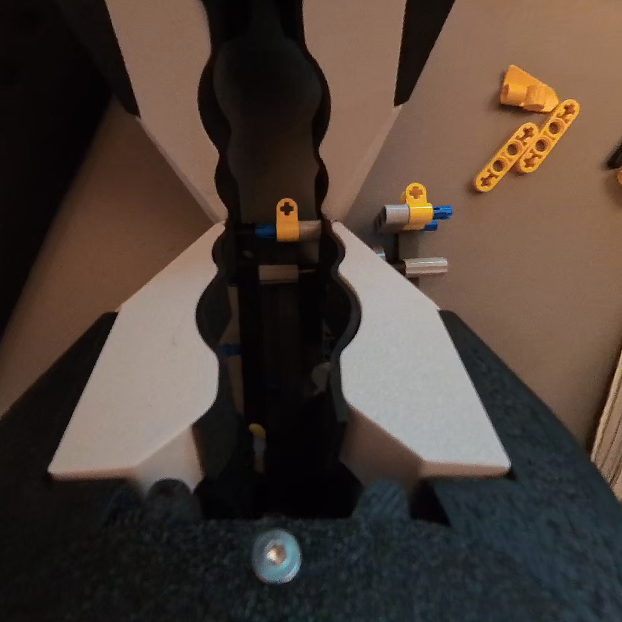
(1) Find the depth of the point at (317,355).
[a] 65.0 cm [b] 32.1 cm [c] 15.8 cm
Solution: [c] 15.8 cm
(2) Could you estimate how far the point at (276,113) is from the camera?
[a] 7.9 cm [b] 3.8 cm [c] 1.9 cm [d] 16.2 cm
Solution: [d] 16.2 cm
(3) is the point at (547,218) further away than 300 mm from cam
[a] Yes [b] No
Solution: [b] No
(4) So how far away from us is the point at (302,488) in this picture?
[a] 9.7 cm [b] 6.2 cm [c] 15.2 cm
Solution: [c] 15.2 cm
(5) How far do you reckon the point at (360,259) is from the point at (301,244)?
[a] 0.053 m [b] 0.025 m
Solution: [a] 0.053 m
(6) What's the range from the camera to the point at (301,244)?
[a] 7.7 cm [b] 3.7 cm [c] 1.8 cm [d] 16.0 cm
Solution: [d] 16.0 cm
